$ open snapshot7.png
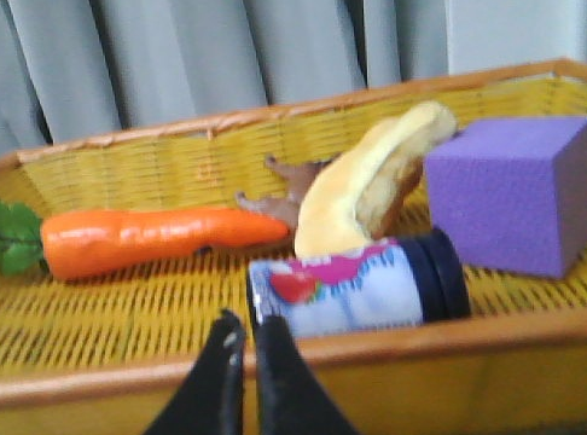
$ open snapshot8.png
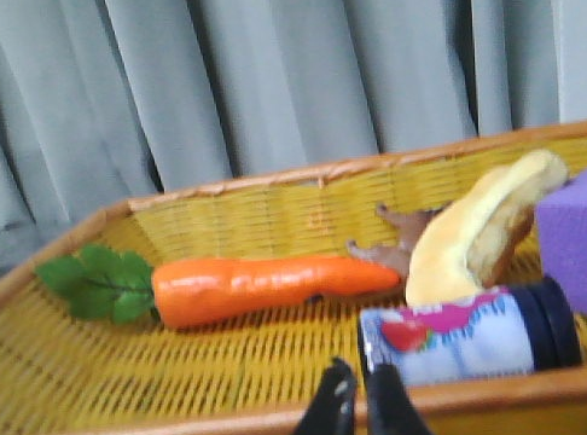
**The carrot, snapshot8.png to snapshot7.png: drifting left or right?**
left

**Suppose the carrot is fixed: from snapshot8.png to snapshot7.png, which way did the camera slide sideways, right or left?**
right

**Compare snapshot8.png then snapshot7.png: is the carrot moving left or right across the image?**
left

